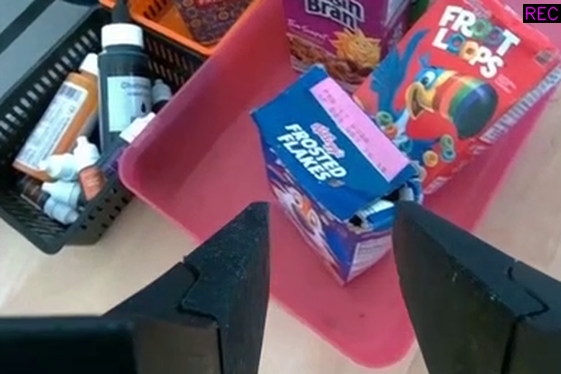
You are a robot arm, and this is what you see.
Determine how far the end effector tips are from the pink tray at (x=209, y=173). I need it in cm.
23.1

